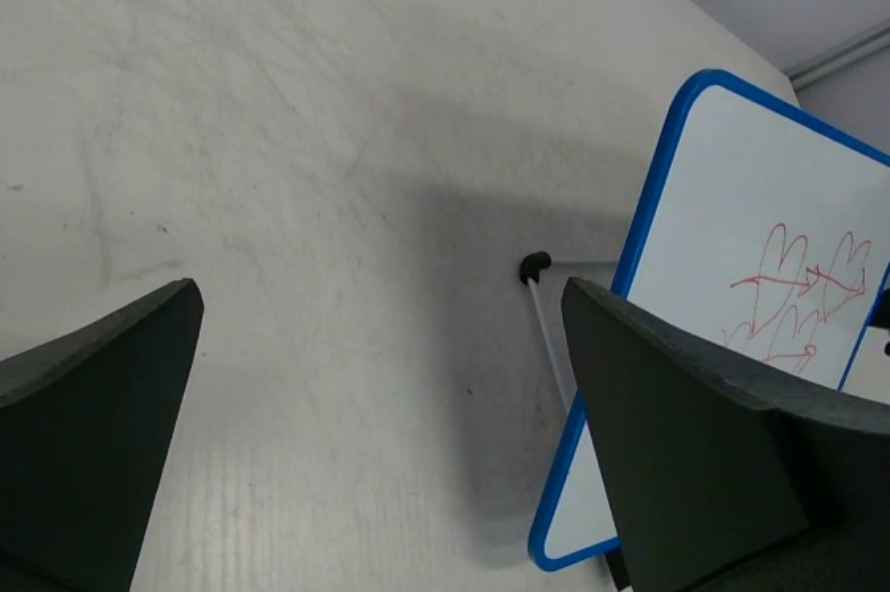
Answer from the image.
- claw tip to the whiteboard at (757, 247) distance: 215 millimeters.
